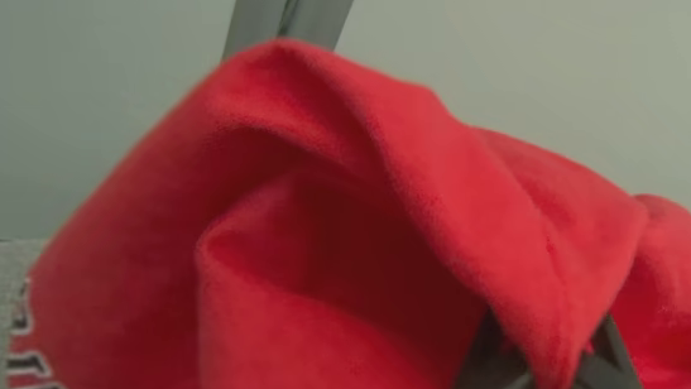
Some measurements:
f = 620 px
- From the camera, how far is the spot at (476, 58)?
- Close to 54.8 cm.
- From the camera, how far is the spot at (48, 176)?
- Close to 58.5 cm.
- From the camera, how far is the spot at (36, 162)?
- Close to 57.2 cm.
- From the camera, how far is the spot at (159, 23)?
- Close to 50.2 cm.
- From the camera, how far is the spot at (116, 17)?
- Close to 49.5 cm.
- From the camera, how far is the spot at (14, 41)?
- Close to 50.1 cm.
